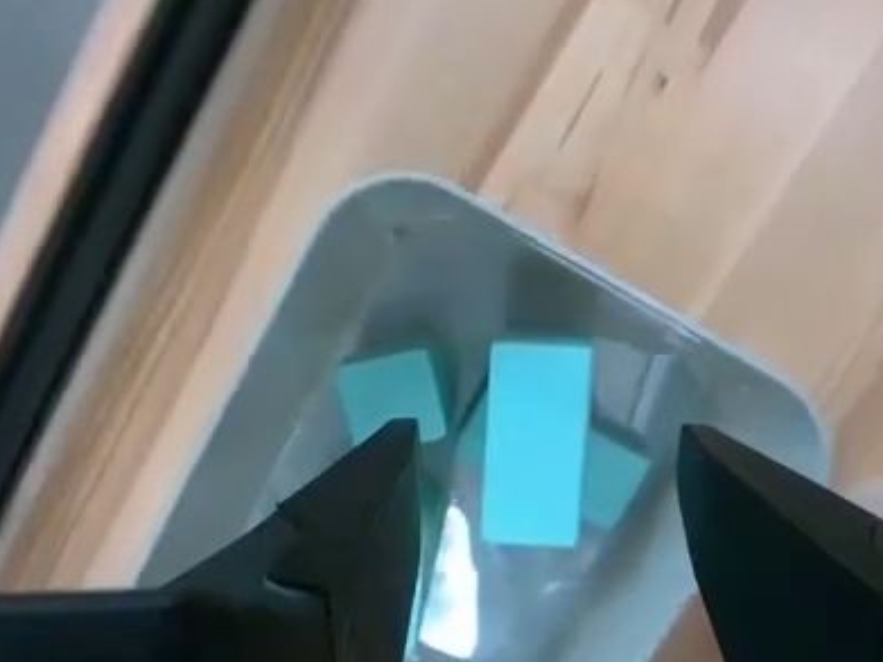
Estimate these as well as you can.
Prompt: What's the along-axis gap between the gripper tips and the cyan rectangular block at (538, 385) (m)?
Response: ~0.097 m

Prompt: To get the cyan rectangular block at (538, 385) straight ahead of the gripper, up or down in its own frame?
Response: down

